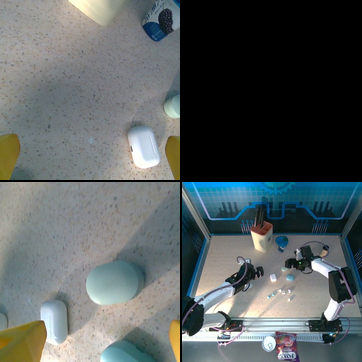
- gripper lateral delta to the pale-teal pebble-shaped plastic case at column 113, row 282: right: 0.006 metres
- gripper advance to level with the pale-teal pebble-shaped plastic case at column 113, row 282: 0.052 metres
